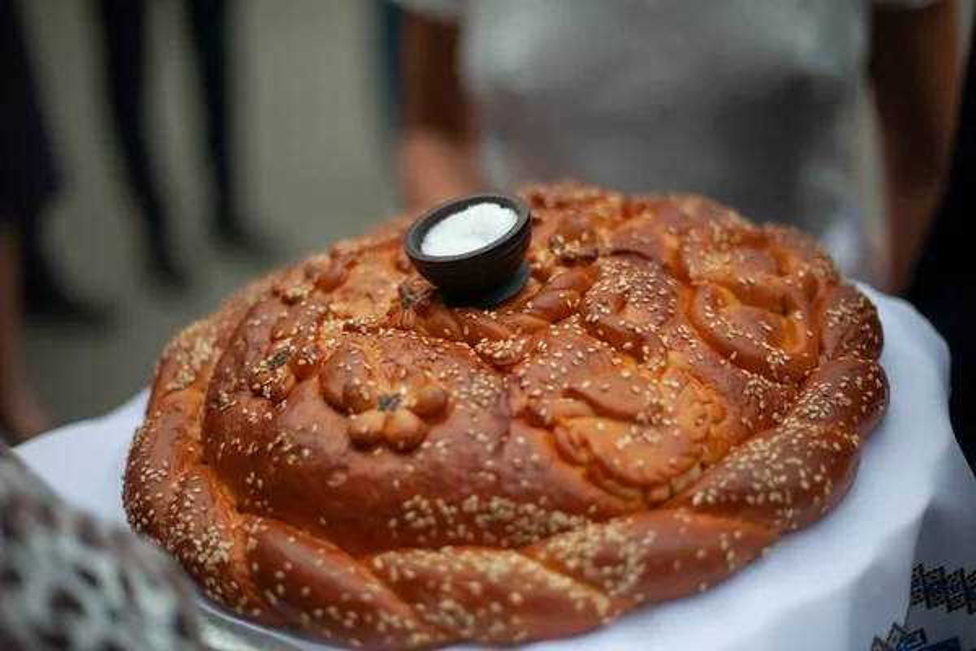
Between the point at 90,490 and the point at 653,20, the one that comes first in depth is the point at 90,490.
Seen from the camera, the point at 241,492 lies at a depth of 823 mm.
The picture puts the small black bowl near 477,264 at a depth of 811 mm.
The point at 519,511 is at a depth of 773 mm.
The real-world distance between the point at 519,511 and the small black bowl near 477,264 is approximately 130 mm.
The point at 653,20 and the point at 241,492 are 545 mm apart.
